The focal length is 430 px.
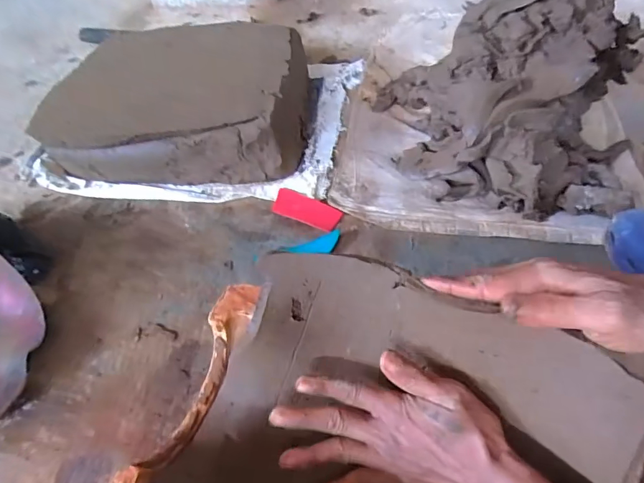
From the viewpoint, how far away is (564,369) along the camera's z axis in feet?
1.038

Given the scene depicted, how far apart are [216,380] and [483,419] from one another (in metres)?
0.227

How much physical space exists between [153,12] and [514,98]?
1029 mm

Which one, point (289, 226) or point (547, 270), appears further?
point (289, 226)

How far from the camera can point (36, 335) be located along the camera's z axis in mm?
497

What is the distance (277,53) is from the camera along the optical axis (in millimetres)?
751

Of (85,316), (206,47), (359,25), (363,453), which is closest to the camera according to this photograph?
(363,453)

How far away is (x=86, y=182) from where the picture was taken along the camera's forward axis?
2.335 feet

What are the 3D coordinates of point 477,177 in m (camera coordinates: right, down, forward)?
(0.227, -0.093, 0.631)

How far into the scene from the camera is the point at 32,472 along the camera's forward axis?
0.442 meters

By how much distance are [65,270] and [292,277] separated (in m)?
0.415

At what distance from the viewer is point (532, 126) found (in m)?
0.562

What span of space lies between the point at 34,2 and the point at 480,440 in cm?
156.8

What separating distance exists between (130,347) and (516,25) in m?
0.682

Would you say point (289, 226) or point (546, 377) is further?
point (289, 226)

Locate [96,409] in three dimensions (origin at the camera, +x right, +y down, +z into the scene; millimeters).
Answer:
(-252, 188, 482)

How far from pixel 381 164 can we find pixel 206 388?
0.475 m

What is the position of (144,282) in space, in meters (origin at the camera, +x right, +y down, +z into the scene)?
(-0.243, 0.056, 0.592)

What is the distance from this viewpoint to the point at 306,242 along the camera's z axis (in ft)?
2.028

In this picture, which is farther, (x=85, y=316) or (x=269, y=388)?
(x=85, y=316)

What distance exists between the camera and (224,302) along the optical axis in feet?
1.221

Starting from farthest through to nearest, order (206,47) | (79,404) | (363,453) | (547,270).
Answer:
(206,47), (79,404), (363,453), (547,270)

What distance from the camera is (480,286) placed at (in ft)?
1.063
